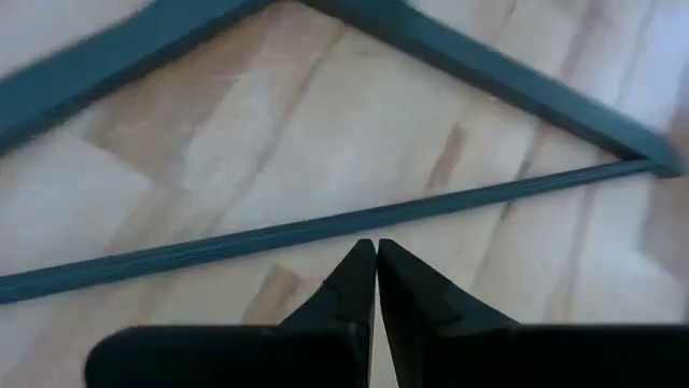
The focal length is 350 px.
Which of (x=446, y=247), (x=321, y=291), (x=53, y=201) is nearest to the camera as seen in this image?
(x=321, y=291)

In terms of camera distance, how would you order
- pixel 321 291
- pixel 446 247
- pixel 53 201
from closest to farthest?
pixel 321 291, pixel 53 201, pixel 446 247

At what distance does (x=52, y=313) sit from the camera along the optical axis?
121 mm

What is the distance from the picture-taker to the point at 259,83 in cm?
15.9

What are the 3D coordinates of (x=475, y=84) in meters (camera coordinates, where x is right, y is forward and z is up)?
(0.073, 0.197, 0.064)

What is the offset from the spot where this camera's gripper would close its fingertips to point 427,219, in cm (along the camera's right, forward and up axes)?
(3.0, 6.4, 0.8)

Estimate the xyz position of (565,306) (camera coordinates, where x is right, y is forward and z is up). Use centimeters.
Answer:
(12.1, 19.1, -6.0)

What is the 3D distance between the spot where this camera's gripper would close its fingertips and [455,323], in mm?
52

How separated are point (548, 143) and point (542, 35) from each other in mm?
72

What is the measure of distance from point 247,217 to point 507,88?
0.16m

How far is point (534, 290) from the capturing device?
0.19 m

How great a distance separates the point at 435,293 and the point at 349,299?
17 mm

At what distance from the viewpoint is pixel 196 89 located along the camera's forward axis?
0.15 meters

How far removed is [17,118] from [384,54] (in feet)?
0.52

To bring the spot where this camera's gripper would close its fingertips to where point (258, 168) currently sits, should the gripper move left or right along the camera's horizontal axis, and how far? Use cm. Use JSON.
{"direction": "left", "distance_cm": 4.9}

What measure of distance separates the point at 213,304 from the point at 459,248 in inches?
4.62

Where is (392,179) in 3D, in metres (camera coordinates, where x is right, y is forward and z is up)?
(0.022, 0.172, 0.009)

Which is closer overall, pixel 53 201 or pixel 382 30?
pixel 53 201

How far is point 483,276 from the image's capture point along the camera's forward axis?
0.585ft

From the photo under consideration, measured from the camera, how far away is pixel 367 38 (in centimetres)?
18.1

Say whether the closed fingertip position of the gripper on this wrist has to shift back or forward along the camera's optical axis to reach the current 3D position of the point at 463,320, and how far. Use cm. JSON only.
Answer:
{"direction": "back", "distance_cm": 5.1}

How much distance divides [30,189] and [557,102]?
10.26 inches

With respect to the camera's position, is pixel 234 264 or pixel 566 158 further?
pixel 566 158

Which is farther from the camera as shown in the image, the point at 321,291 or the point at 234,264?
the point at 234,264

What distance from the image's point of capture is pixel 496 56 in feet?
0.65

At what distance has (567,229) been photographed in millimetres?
201

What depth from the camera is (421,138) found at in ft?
0.59
